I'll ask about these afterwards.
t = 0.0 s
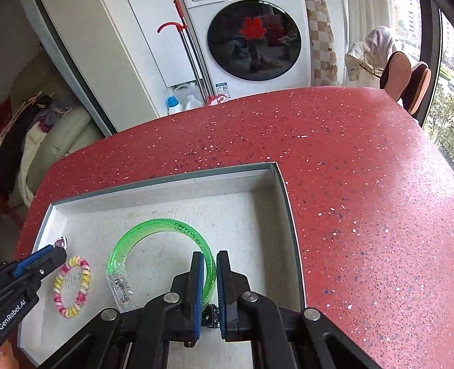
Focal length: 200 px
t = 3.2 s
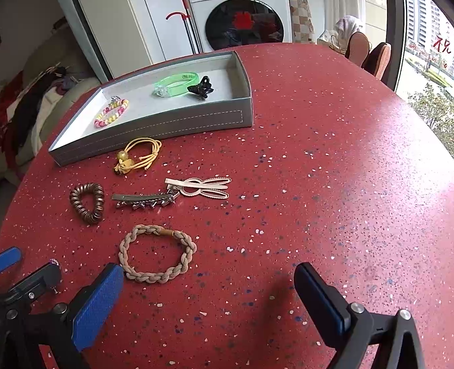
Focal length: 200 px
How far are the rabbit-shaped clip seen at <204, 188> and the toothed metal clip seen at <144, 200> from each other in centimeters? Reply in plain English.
The toothed metal clip seen at <144, 200> lies at a distance from the rabbit-shaped clip seen at <204, 188> of about 5.2 centimeters.
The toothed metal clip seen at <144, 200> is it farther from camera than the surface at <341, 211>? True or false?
true
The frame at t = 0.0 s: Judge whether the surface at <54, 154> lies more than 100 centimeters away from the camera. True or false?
false
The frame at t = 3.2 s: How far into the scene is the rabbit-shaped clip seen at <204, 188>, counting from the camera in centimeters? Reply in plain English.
The distance between the lens and the rabbit-shaped clip seen at <204, 188> is 16.7 centimeters.
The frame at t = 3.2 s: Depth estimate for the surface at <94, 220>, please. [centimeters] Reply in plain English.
The scene depth at the surface at <94, 220> is 15.5 centimeters.
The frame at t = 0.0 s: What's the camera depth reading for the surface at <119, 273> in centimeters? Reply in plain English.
The surface at <119, 273> appears at a camera distance of 11.3 centimeters.
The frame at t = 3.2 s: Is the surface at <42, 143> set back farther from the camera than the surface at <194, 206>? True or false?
true
